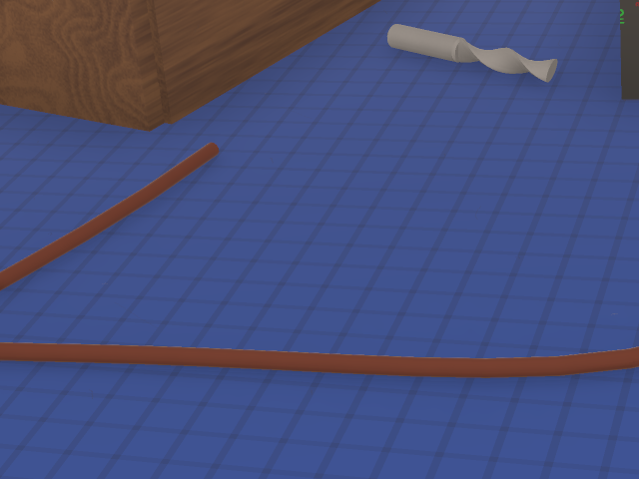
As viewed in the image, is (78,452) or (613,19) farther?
(613,19)

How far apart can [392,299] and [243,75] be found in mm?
191

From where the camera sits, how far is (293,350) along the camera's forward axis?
1.477 ft

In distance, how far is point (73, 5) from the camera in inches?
23.47

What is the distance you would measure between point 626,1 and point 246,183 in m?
0.14

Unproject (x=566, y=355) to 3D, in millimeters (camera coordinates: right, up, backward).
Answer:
(63, -30, -425)

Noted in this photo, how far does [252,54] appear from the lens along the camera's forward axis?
2.096 feet

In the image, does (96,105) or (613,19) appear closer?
(96,105)

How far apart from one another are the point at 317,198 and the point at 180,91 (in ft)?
0.31

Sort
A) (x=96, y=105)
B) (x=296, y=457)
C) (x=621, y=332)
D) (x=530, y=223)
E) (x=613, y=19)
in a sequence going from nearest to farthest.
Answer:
1. (x=296, y=457)
2. (x=621, y=332)
3. (x=530, y=223)
4. (x=96, y=105)
5. (x=613, y=19)

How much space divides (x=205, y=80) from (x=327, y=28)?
0.267 ft

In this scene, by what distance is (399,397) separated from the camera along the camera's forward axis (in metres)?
0.42

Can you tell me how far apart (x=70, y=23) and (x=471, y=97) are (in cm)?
14.7

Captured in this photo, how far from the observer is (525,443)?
40.0 cm

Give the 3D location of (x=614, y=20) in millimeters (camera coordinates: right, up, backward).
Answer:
(116, 87, -659)

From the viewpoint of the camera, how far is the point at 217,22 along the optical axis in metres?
0.62

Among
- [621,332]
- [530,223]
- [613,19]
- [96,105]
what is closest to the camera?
[621,332]

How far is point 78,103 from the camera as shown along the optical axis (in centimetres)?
61.6

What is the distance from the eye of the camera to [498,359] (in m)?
0.43

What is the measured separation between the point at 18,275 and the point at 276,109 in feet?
0.47

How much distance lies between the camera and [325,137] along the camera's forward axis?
58.1 cm

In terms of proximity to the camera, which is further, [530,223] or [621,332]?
[530,223]

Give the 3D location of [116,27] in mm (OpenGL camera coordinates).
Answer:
(-72, 75, -589)
